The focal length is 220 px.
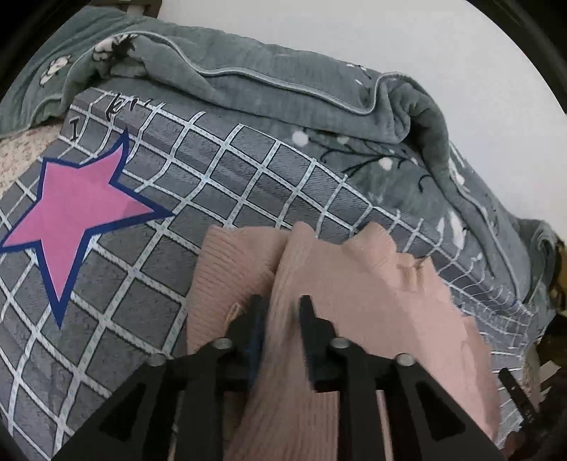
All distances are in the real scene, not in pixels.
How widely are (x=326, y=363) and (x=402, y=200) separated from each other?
0.784 feet

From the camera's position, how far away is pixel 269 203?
0.216 metres

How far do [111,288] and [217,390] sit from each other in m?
0.101

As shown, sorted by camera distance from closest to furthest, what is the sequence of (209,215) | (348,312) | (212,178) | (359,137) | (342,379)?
(342,379) → (348,312) → (209,215) → (212,178) → (359,137)

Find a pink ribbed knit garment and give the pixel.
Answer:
(354, 284)

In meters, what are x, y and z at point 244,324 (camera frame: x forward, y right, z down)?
(0.091, -0.016, 0.034)

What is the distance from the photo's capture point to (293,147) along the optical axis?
0.222 m

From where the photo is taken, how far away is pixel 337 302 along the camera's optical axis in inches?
5.09

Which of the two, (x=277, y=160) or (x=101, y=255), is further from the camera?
(x=277, y=160)

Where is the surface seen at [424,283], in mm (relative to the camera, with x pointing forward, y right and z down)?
(220, 173, 45)

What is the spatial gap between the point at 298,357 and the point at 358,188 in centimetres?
20.0

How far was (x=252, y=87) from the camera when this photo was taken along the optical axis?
0.198m

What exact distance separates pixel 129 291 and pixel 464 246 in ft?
1.383

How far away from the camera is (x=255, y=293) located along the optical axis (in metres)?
0.116

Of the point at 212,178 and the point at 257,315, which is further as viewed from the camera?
the point at 212,178

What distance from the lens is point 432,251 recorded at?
9.83 inches

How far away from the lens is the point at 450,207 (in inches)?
10.04

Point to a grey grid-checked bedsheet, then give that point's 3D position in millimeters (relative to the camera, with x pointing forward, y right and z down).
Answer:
(220, 184), at (201, -58, -60)

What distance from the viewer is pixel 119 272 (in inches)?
4.47
